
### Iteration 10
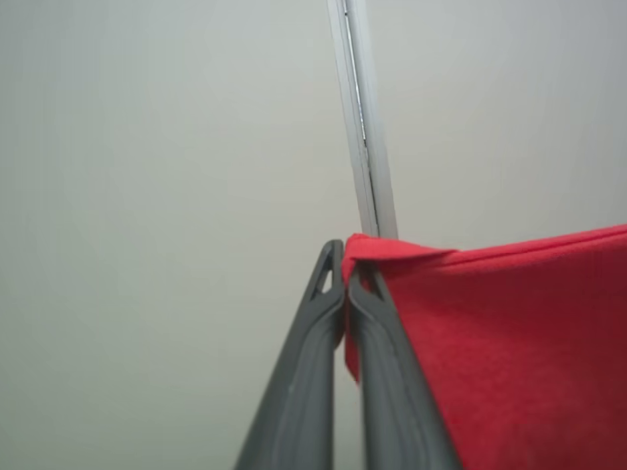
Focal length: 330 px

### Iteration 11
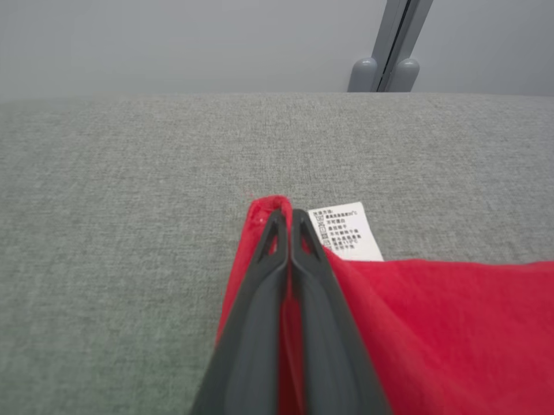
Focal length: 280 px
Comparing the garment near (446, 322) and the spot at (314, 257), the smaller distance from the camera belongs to the spot at (314, 257).
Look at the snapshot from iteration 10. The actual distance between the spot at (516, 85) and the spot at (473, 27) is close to 15 centimeters.
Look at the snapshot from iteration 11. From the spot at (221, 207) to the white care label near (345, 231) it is 6 centimeters.
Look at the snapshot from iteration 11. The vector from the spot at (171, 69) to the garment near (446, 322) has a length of 50 centimeters.
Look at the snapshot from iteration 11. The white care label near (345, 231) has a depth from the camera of 13 centimeters.
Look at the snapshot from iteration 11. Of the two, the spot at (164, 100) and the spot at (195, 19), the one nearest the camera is the spot at (164, 100).
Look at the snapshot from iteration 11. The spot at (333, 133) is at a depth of 17 centimeters.
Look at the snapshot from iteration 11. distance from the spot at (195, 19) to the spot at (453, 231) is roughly 43 centimeters
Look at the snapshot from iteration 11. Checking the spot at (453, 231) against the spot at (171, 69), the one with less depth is the spot at (453, 231).
